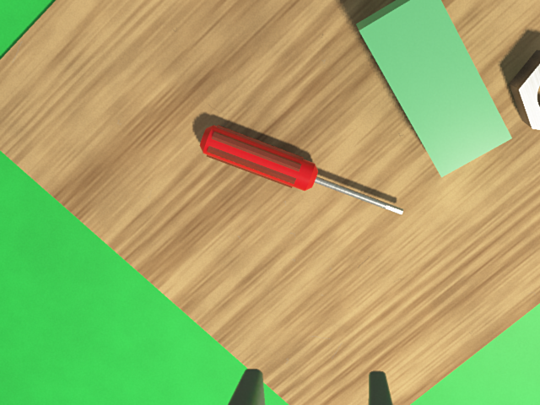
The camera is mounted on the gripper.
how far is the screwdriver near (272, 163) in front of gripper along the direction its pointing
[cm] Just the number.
23.2
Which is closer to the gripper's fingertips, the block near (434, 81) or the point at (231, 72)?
block near (434, 81)
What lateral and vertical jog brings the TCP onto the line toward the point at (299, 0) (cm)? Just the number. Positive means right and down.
[-2.9, -1.8]
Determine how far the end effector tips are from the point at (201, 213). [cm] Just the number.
27.3
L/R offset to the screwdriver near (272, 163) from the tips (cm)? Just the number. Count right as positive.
-4.4
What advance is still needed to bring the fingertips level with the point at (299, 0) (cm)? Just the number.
26.3
